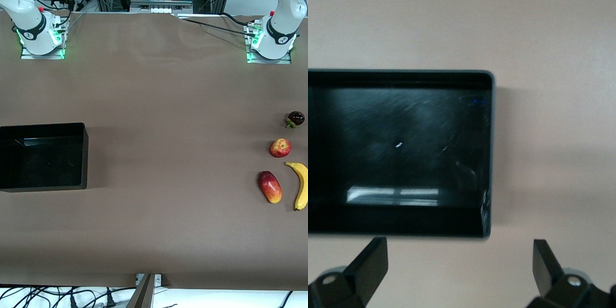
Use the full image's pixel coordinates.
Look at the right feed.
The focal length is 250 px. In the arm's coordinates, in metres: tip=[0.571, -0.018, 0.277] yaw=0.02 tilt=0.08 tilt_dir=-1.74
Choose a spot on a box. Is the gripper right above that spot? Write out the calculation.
Box: at (400, 157)
Going straight down, the gripper lands at: (473, 157)
Gap right in the picture ≈ -0.129 m
Gap up in the picture ≈ 0.003 m
Picture right, in the arm's axes = (cos(yaw), sin(yaw)) = (cos(0.02), sin(0.02)) = (1.000, 0.020)
Picture up, in the arm's axes = (-sin(yaw), cos(yaw)) = (-0.020, 1.000)
Move = gap right × picture right + gap up × picture up = -0.129 × (1.000, 0.020) + 0.003 × (-0.020, 1.000) = (-0.129, 0.000) m
Target = tip + move = (0.571, -0.018) + (-0.129, 0.000) = (0.442, -0.018) m
Length of the move = √((-0.129)² + 0.000²) = 0.129 m
Lined up (within 0.02 m)? 0.129 ≥ 0.02, so no
